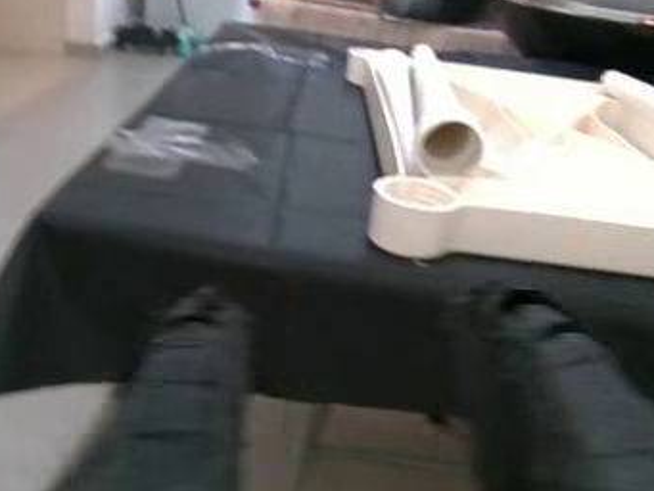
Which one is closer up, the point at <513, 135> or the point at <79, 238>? The point at <79, 238>.
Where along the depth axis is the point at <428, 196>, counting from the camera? It's 0.533 m away.
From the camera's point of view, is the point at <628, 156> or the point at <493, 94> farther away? The point at <493, 94> is further.
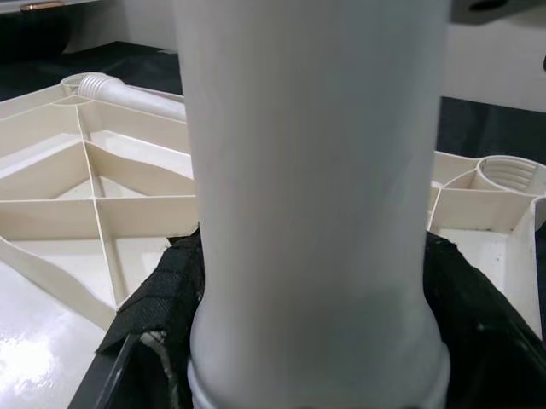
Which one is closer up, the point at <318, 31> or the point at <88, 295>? The point at <318, 31>.
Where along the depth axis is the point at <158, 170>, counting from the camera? It's 0.246 m away.
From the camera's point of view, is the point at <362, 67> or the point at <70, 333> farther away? The point at <70, 333> is further.
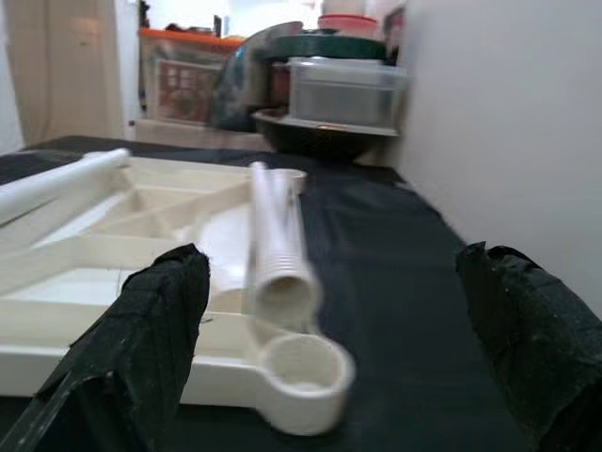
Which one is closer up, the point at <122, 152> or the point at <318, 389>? The point at <318, 389>.
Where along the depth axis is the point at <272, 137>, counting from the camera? It's 1.002 m away.
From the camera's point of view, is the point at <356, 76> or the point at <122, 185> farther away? The point at <356, 76> is further.
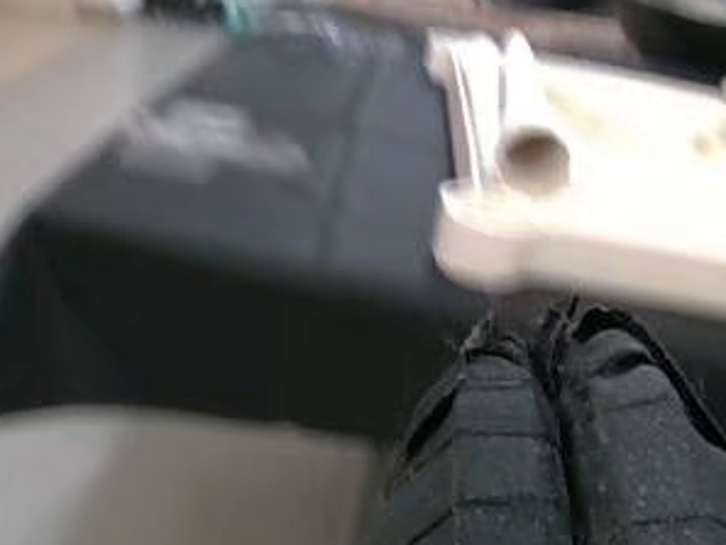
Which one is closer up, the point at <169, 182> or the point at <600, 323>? The point at <600, 323>.
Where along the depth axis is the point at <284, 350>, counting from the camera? It's 0.550 m away.
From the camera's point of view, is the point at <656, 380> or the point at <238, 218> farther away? The point at <238, 218> is further.
